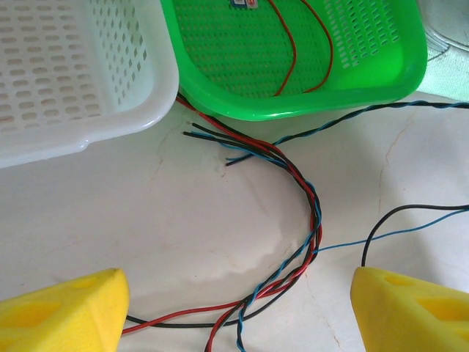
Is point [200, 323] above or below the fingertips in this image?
below
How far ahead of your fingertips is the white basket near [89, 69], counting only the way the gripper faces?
roughly 20.0 centimetres
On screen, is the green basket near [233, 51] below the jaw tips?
no
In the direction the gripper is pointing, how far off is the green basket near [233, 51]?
roughly 27.3 centimetres
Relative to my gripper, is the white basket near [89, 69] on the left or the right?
left
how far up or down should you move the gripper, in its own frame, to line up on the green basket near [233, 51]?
up by 5.8 centimetres
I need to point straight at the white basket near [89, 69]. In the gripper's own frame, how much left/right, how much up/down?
left by 13.3 centimetres, up by 4.7 centimetres
